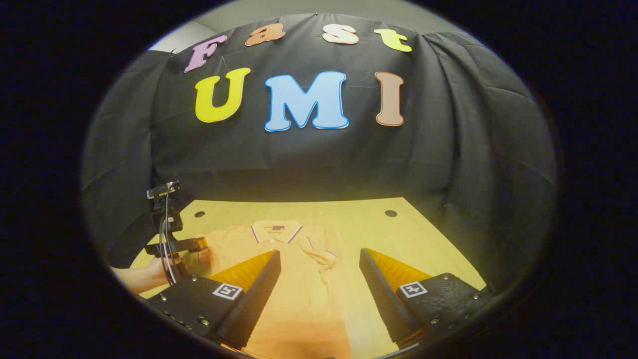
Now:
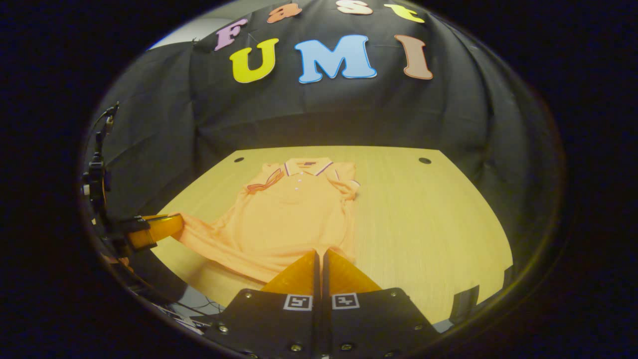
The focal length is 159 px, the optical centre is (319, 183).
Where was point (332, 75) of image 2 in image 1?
[301, 123]
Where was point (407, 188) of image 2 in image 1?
[379, 250]
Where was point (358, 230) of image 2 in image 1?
[343, 299]
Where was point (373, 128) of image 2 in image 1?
[338, 183]
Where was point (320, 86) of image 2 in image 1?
[287, 135]
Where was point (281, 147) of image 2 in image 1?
[243, 200]
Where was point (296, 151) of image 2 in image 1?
[260, 208]
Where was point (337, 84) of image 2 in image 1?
[305, 134]
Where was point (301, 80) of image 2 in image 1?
[267, 127]
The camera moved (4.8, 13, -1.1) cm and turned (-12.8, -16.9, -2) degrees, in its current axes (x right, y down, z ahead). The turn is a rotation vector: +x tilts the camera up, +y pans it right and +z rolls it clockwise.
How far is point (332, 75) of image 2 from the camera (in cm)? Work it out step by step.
In image 1: (301, 123)
Lens distortion: too large to triangulate
Depth ~ 52.9 cm
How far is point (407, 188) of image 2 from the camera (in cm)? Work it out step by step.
In image 1: (379, 250)
Lens distortion: too large to triangulate
Depth ~ 40.1 cm
